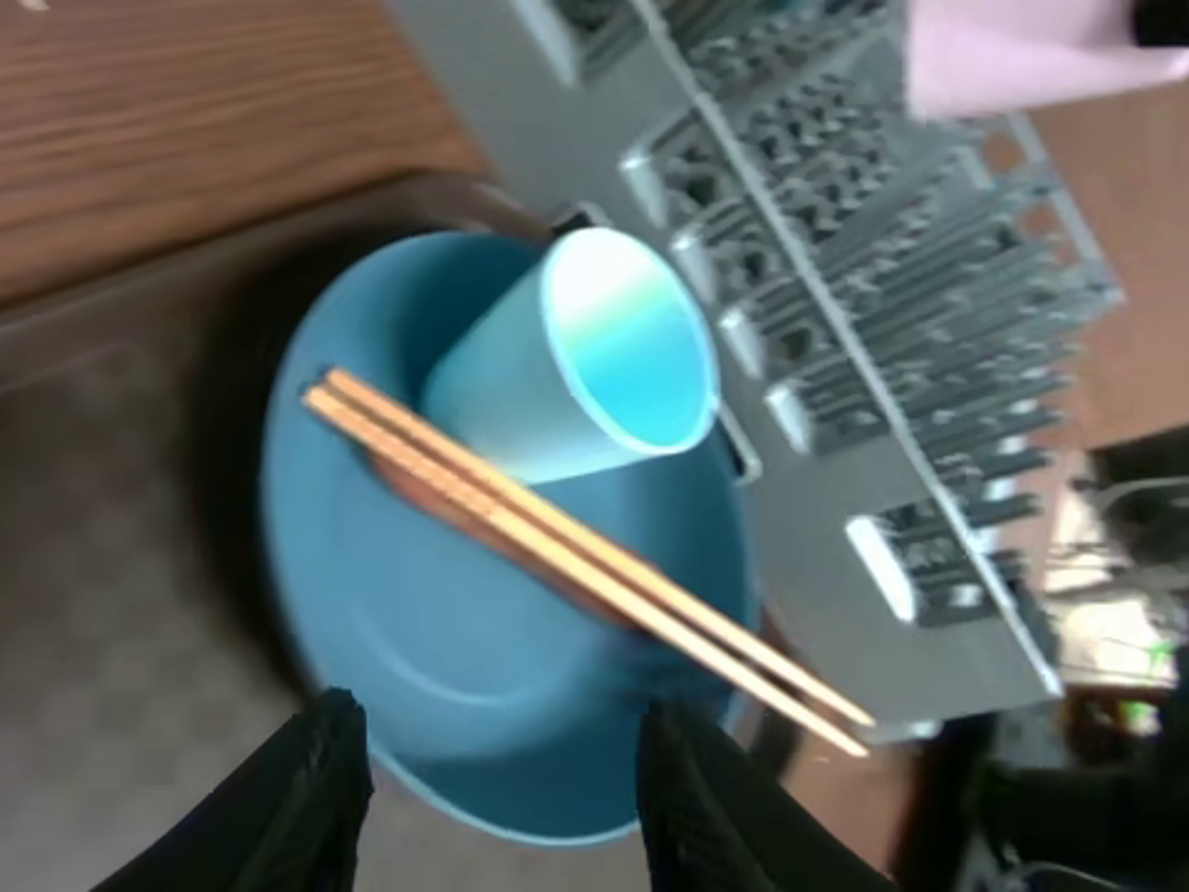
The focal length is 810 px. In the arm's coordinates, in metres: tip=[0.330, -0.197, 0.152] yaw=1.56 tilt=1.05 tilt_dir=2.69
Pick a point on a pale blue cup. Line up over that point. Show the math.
Pale blue cup: at (570, 387)
Where the gripper would land: (127, 779)
Gap right in the image ≈ 0.079 m
Gap up in the image ≈ 0.105 m
Image right, in the arm's axes = (cos(yaw), sin(yaw)) = (cos(1.56), sin(1.56)) = (0.011, 1.000)
Image up, in the arm's axes = (-sin(yaw), cos(yaw)) = (-1.000, 0.011)
Move = gap right × image right + gap up × image up = 0.079 × (0.011, 1.000) + 0.105 × (-1.000, 0.011) = (-0.104, 0.080) m
New position = tip + move = (0.330, -0.197) + (-0.104, 0.080) = (0.226, -0.117) m
Length of the move = √((-0.104)² + 0.080²) = 0.131 m
Lined up before moving (within 0.02 m)? 0.131 ≥ 0.02, so no
